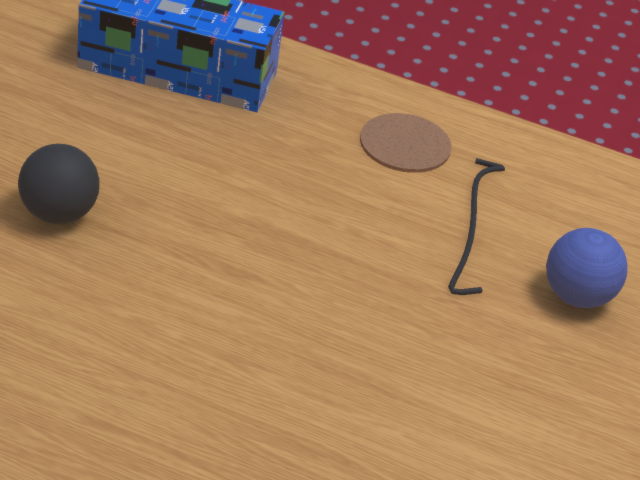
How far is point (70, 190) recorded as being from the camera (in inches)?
48.08

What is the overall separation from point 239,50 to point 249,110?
6.5 cm

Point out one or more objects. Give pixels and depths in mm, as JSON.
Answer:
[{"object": "ball", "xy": [58, 183], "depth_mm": 1218}]

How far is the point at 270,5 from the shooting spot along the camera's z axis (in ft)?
9.380

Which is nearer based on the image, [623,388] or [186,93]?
[623,388]

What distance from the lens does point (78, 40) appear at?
1414 millimetres

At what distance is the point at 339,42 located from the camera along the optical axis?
279.2cm

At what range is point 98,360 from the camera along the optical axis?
45.29 inches

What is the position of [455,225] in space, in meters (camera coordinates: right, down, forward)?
(0.119, -0.013, 1.327)

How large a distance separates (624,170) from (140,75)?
465 mm

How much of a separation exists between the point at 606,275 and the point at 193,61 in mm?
436

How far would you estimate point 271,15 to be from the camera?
141.5 centimetres

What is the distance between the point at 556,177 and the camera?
139.9 centimetres

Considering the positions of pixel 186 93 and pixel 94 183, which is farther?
pixel 186 93

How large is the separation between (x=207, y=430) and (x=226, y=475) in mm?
44

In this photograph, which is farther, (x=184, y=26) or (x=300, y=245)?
(x=184, y=26)

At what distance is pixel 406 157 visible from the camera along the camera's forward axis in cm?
138.7

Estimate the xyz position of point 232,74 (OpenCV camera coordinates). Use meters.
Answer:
(-0.081, -0.153, 1.396)
